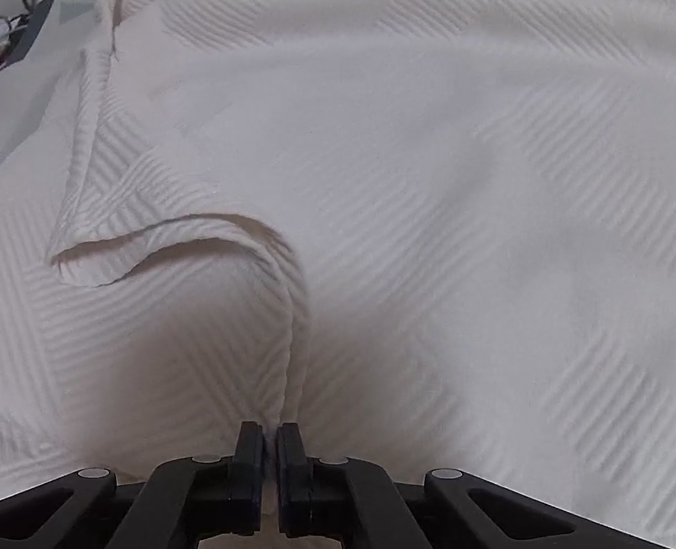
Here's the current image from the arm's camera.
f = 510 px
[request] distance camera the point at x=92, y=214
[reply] 8.1in
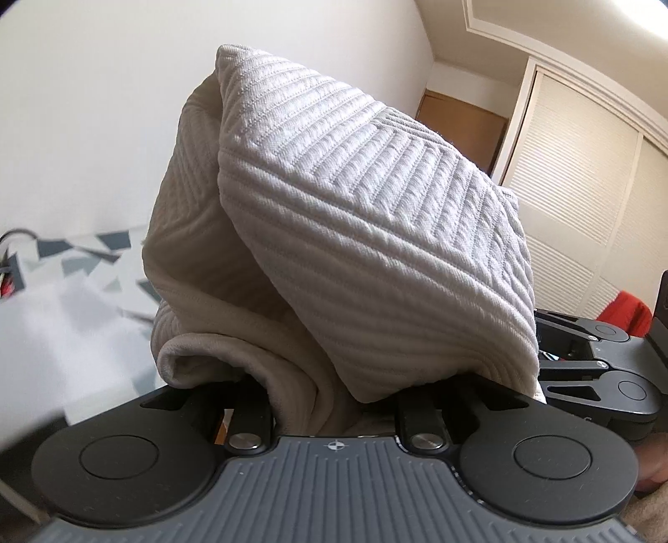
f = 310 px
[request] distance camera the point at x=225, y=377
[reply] 3.2in
